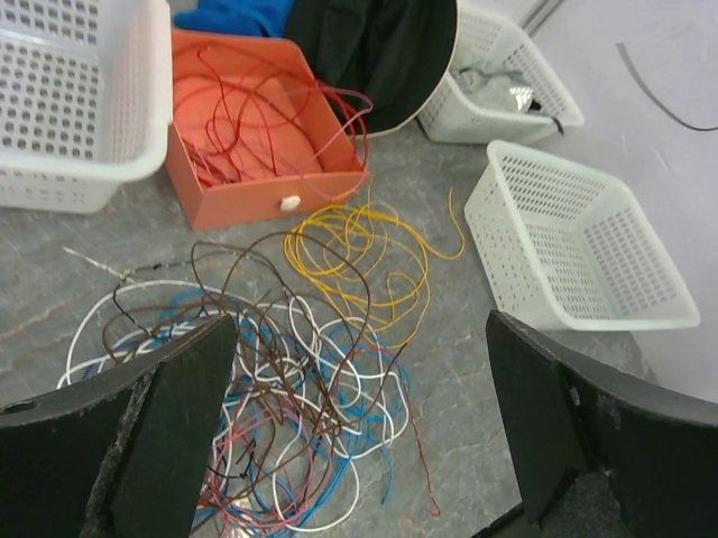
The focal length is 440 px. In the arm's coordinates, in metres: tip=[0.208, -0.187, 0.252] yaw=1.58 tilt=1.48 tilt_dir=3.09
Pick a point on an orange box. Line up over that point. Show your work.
Orange box: at (325, 178)
Spot straight below the gripper: (202, 452)
Error right in the image ≈ 0.056 m
Error up in the image ≈ 0.248 m
Image right, in the arm's axes = (cos(yaw), sin(yaw)) = (cos(1.58), sin(1.58)) = (-0.009, 1.000)
Image up, in the arm's axes = (-sin(yaw), cos(yaw)) = (-1.000, -0.009)
Move = error right × image right + error up × image up = 0.056 × (-0.009, 1.000) + 0.248 × (-1.000, -0.009) = (-0.249, 0.054) m
New position = tip + move = (0.208, -0.187) + (-0.249, 0.054) = (-0.041, -0.133) m
Distance to move = √((-0.249)² + 0.054²) = 0.255 m
Lined up already (within 0.02 m)? 0.255 ≥ 0.02, so no
